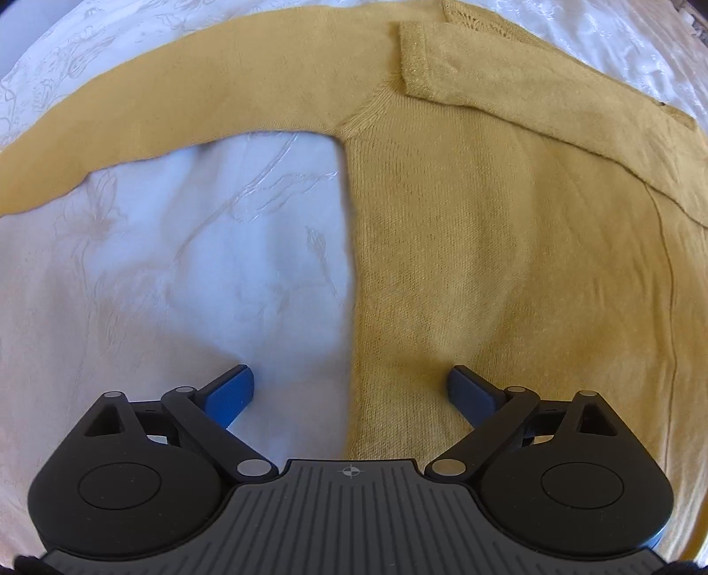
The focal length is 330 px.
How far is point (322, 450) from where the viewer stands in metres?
0.124

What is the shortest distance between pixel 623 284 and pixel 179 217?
9.49 inches

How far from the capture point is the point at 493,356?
0.134 metres

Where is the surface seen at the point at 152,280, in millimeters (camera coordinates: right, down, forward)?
(-97, -8, 140)

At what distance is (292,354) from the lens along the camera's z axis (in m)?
0.135

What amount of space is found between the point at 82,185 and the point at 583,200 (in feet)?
1.016

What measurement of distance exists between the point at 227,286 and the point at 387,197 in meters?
0.085

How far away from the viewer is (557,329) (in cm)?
13.6

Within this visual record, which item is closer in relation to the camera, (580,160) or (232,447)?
(232,447)

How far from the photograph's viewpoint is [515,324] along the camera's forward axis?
13.7 centimetres

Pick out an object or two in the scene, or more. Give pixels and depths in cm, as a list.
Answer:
- white embroidered bedspread (176, 265): 14.2 cm
- mustard-yellow knit sweater (486, 247): 14.6 cm

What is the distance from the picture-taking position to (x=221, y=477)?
61mm

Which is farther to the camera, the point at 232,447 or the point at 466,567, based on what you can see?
the point at 232,447

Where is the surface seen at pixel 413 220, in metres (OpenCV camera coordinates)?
(0.029, -0.035, 0.150)

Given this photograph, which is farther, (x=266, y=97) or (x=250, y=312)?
(x=266, y=97)

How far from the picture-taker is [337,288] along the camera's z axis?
14.0 centimetres

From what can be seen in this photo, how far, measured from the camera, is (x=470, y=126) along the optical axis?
0.159 meters

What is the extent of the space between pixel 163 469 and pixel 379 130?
0.170 metres
